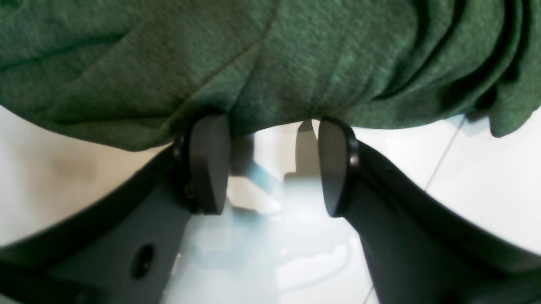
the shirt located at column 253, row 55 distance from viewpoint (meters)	0.091
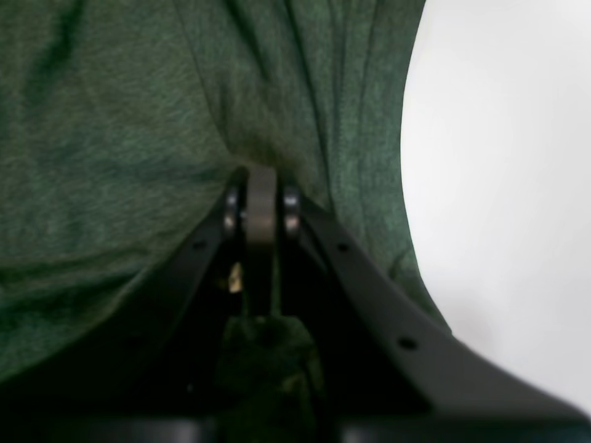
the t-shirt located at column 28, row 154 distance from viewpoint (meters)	0.137
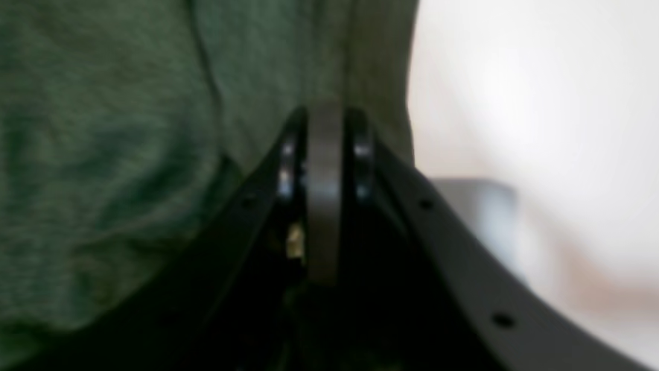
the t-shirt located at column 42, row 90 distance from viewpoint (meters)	0.151
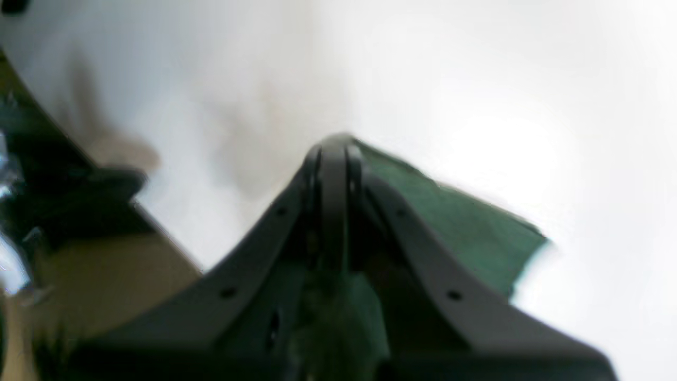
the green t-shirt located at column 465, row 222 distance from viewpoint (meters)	0.234
